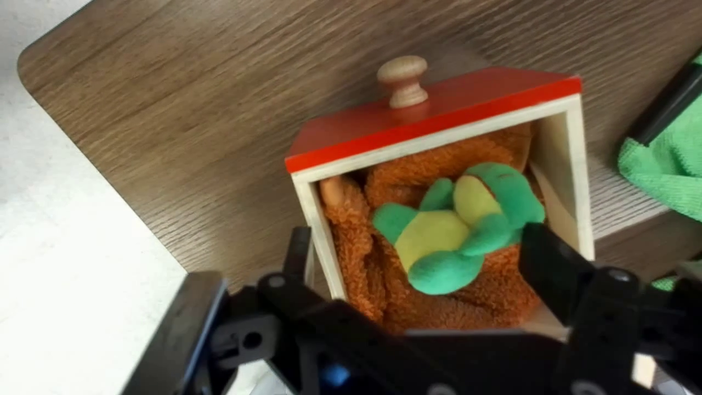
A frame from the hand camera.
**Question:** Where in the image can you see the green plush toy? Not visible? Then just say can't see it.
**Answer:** 439,236

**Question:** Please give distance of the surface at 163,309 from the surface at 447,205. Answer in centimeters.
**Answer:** 120.9 centimeters

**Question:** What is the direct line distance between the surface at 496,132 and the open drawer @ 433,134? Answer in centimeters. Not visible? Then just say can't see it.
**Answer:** 4.2 centimeters

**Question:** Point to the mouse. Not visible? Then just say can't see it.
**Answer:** can't see it

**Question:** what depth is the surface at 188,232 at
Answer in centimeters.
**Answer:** 28.1 centimeters

